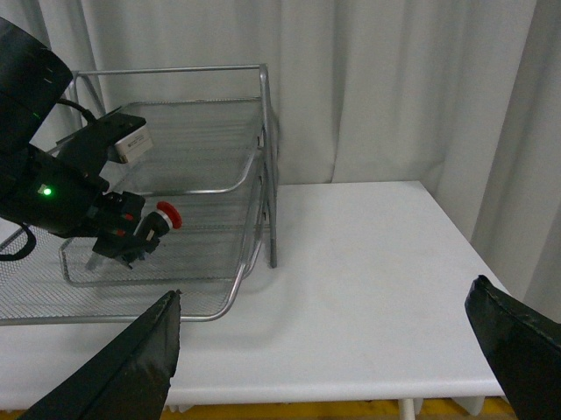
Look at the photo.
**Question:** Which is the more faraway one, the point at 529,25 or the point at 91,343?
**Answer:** the point at 529,25

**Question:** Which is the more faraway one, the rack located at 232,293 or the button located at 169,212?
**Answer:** the button

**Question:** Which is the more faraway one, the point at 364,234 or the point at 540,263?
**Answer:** the point at 540,263

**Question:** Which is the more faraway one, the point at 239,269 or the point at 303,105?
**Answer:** the point at 303,105

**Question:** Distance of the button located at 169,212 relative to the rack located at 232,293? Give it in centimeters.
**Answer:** 14.1 cm

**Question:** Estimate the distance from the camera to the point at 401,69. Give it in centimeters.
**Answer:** 63.1 cm

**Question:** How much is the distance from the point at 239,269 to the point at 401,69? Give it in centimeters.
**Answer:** 51.2 cm

